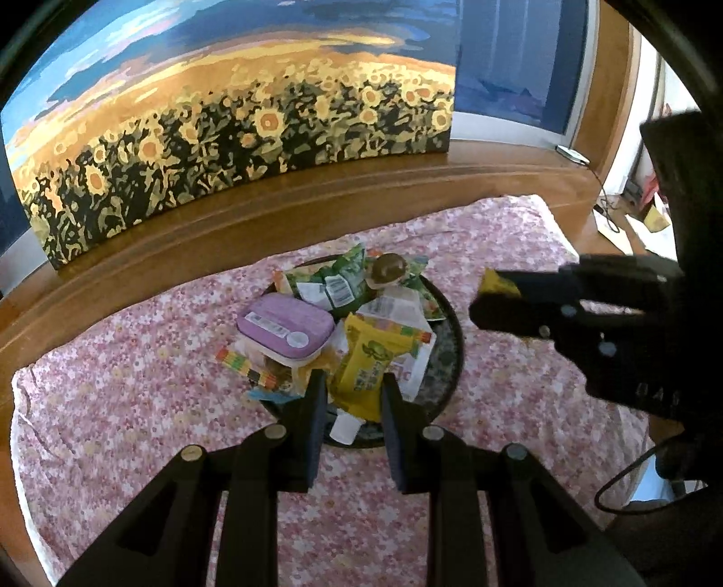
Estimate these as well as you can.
quick q: the pink floral cloth located at x=136, y=398 under 10 cm from the cam? Answer: no
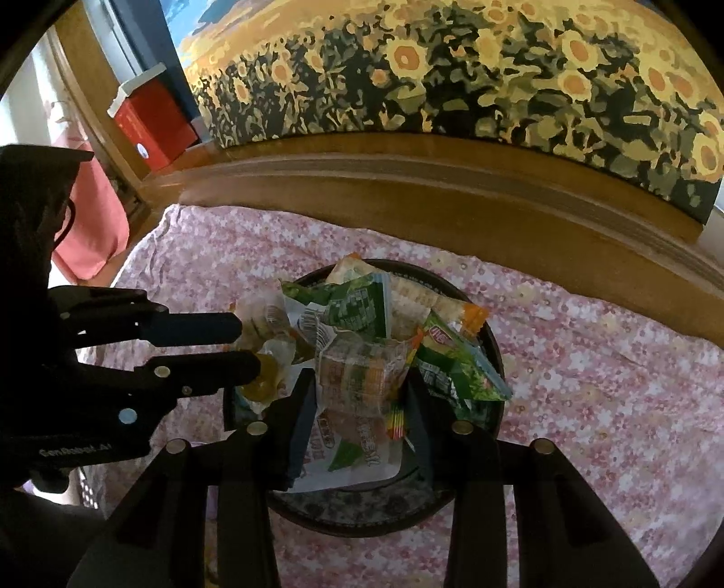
quick q: pixel x=332, y=186 under 30 cm from the cam? Answer: yes
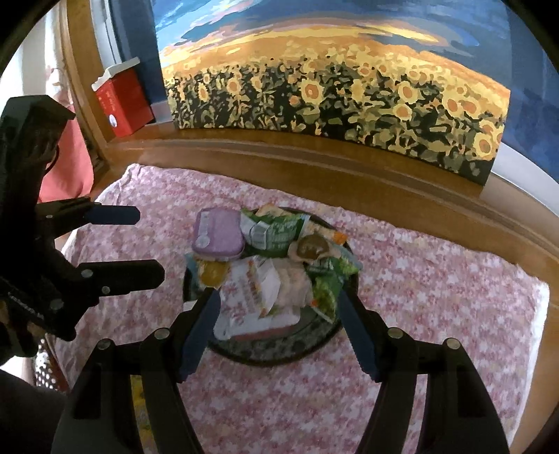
quick q: the purple tin located at x=217, y=233 under 9.6 cm from the cam? Answer: no
